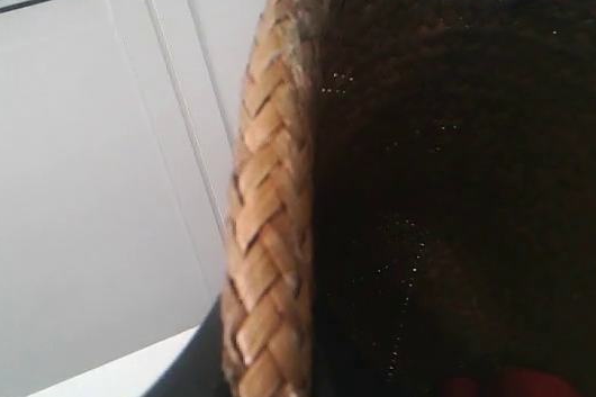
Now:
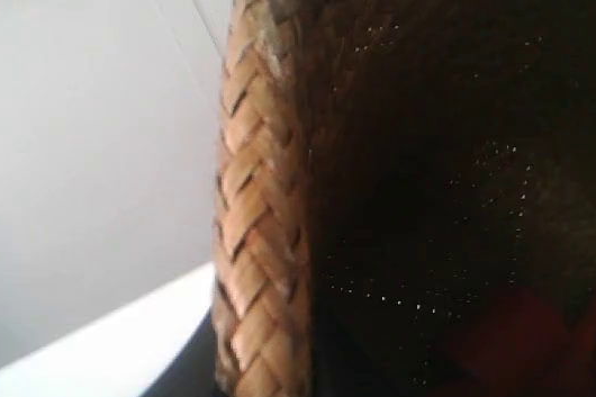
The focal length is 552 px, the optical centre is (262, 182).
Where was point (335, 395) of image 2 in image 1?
on the gripper
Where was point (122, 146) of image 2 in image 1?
[63, 201]
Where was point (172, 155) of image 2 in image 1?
[116, 218]
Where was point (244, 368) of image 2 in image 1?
moved
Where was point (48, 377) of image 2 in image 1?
out of view
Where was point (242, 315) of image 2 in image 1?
moved
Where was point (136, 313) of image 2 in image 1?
[53, 387]
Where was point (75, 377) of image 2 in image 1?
out of view
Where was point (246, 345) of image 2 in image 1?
moved
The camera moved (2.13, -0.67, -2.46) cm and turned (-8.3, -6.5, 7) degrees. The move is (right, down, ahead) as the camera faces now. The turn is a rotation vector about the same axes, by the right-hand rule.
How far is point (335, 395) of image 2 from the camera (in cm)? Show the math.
Match in image 1: it moves with the camera, so can't triangulate
Estimated depth ≈ 7.6 cm
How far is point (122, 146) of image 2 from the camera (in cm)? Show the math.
Match in image 1: (63, 201)
Lens distortion: small
Without the rotation = (63, 201) rotated by (8.3, 6.5, -7) degrees = (130, 141)
Disparity in x = 130 - 122 = 8 px, too small to triangulate
Estimated depth ≈ 97.2 cm
